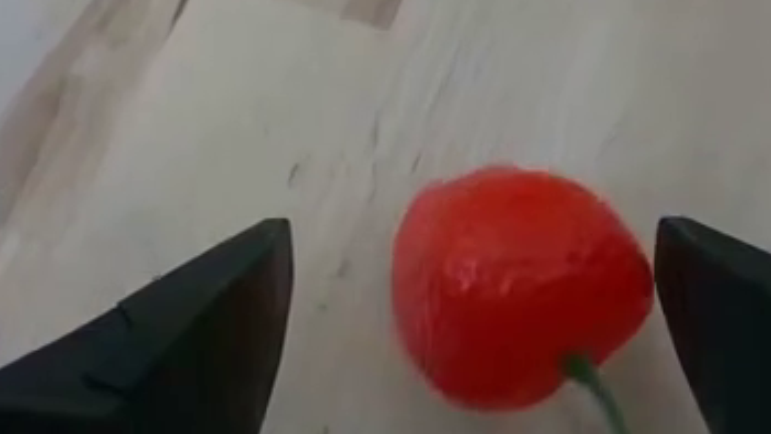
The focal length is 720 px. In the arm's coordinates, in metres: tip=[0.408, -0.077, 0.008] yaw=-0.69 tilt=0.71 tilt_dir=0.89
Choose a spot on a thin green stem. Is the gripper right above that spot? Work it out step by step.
Thin green stem: at (609, 408)
Spot straight below the gripper: (479, 243)
Gap right in the image ≈ 0.023 m
Gap up in the image ≈ -0.024 m
Image right, in the arm's axes = (cos(yaw), sin(yaw)) = (cos(-0.69), sin(-0.69)) = (0.771, -0.637)
Image up, in the arm's axes = (-sin(yaw), cos(yaw)) = (0.637, 0.771)
Move = gap right × image right + gap up × image up = 0.023 × (0.771, -0.637) + (-0.024) × (0.637, 0.771) = (0.002, -0.033) m
New position = tip + move = (0.408, -0.077) + (0.002, -0.033) = (0.410, -0.110) m
Length of the move = √(0.002² + (-0.033)²) = 0.033 m
Lined up (within 0.02 m)? 0.033 ≥ 0.02, so no
